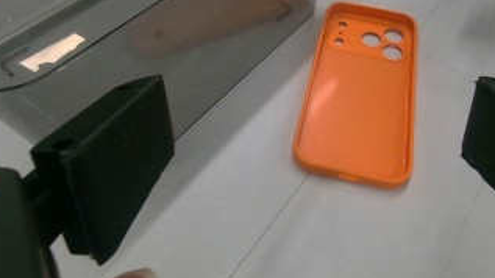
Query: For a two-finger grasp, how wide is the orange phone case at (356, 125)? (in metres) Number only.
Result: 0.076
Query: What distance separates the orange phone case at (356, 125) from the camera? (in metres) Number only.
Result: 0.232
